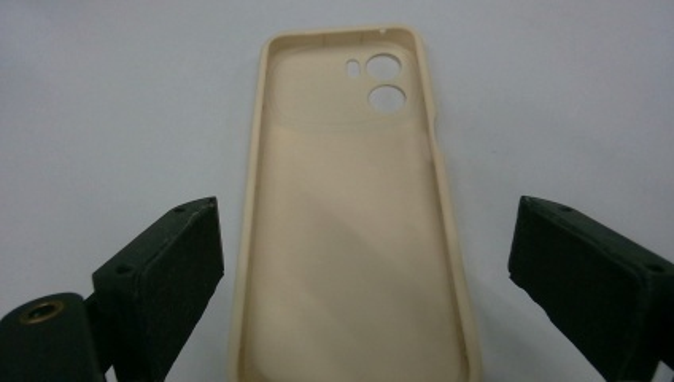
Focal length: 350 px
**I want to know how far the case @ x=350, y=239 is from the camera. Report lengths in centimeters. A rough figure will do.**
14 cm.

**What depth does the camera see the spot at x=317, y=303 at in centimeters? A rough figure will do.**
13 cm.

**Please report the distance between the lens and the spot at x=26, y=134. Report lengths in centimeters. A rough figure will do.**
17 cm.

